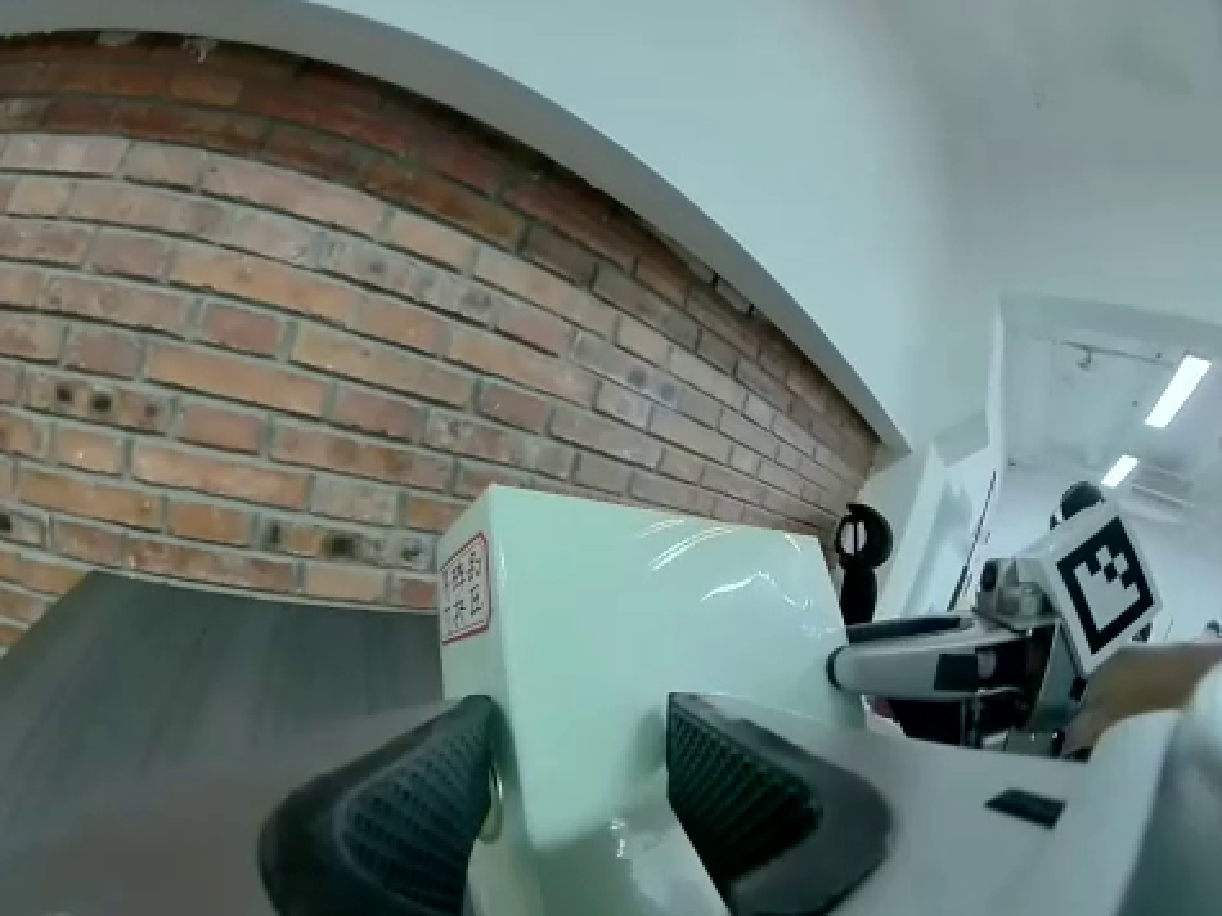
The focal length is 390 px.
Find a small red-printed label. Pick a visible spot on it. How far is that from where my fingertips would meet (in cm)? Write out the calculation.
Where the fingertips would meet: pixel (604, 684), depth ≈ 11.0 cm
Small red-printed label: pixel (464, 580), depth ≈ 10.8 cm
Forward = object depth - fingertip depth = 10.8 - 11.0 = -0.2 cm
Right of the fingertips ≈ -4.1 cm
Down from the fingertips ≈ -3.2 cm
Total distance = √(forward² + right² + down²) = √((-0.2)² + (-4.1)² + (-3.2)²) = 5.2 cm
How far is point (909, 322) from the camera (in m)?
0.879
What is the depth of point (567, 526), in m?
0.107
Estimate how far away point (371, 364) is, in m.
0.433
